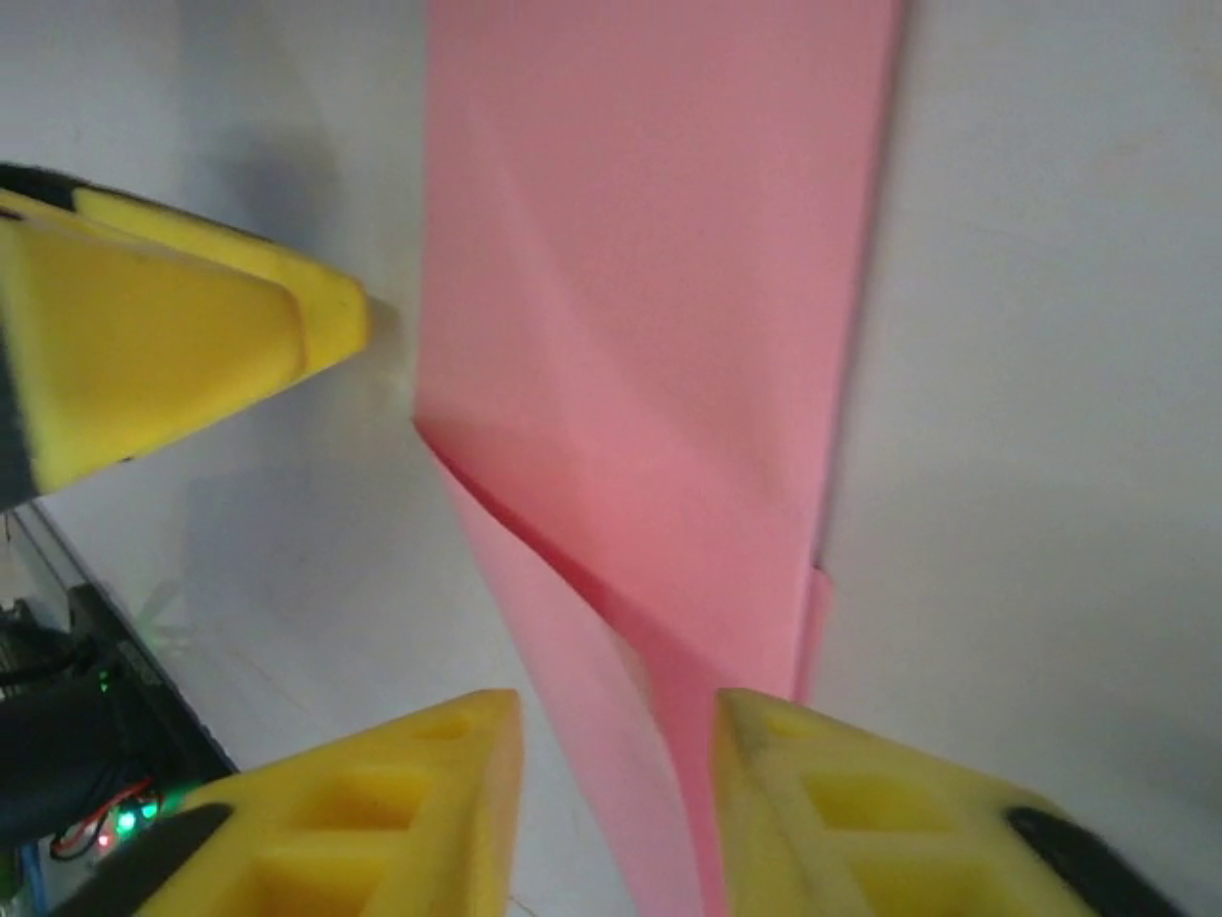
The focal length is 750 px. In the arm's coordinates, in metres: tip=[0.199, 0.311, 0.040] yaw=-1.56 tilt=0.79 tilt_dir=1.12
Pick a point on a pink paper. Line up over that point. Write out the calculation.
Pink paper: pixel (652, 167)
Going straight down, the gripper lands at: (746, 657)
Error right in the image ~ -0.018 m
Error up in the image ~ 0.074 m
Image right, in the arm's axes = (cos(yaw), sin(yaw)) = (cos(-1.56), sin(-1.56)) = (0.011, -1.000)
Image up, in the arm's axes = (-sin(yaw), cos(yaw)) = (1.000, 0.011)
Move = error right * image right + error up * image up = -0.018 * (0.011, -1.000) + 0.074 * (1.000, 0.011) = (0.074, 0.019) m
Target = tip + move = (0.199, 0.311) + (0.074, 0.019) = (0.273, 0.330) m
Distance to move = sqrt(0.074**2 + 0.019**2) = 0.076 m
Lined up already (within 0.02 m)? 0.076 >= 0.02, so no
